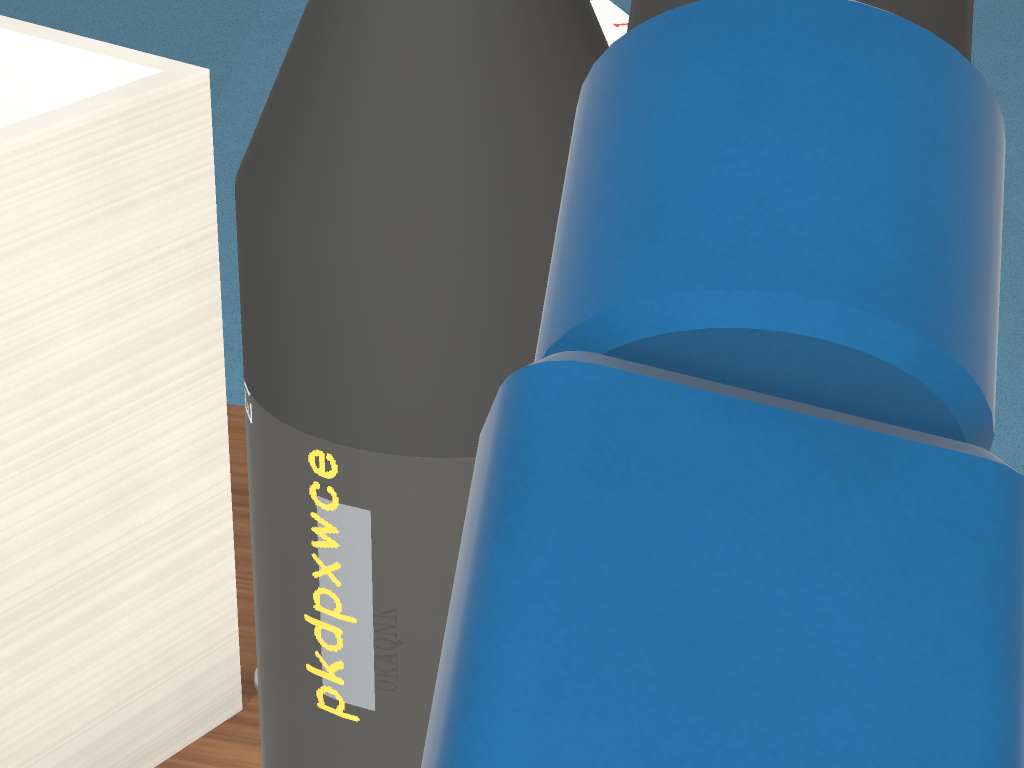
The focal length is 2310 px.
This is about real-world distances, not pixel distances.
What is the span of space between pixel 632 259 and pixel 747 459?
0.026 meters

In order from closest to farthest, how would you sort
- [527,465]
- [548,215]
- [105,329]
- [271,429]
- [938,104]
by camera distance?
[527,465], [938,104], [548,215], [271,429], [105,329]

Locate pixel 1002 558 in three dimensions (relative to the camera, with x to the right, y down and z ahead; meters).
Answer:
(0.054, 0.019, 0.255)

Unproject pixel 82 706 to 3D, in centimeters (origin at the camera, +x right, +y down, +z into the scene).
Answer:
(-10.0, 7.5, 53.9)

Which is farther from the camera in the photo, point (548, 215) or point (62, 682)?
point (62, 682)

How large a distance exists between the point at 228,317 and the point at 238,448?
167.6 centimetres

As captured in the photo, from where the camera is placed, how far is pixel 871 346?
0.830ft

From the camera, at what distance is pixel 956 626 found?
248 mm

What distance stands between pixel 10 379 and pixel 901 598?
0.285 m

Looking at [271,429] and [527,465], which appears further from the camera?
[271,429]

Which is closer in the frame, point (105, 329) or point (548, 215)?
point (548, 215)

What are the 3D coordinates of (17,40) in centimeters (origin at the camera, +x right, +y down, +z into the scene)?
(-11.6, -8.0, 54.1)

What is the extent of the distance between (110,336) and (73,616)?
6.6 cm

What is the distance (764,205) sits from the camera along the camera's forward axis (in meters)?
0.257

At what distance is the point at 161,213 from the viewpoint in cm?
51.6

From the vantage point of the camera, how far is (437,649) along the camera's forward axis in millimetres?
407

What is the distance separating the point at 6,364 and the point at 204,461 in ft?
0.242

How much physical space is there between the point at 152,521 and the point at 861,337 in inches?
12.44

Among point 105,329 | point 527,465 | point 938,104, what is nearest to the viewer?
point 527,465

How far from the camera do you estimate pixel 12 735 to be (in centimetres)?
52.2

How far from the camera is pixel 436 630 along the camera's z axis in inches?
15.97

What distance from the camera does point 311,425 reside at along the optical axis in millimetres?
397

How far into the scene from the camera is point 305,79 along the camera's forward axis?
1.267 feet
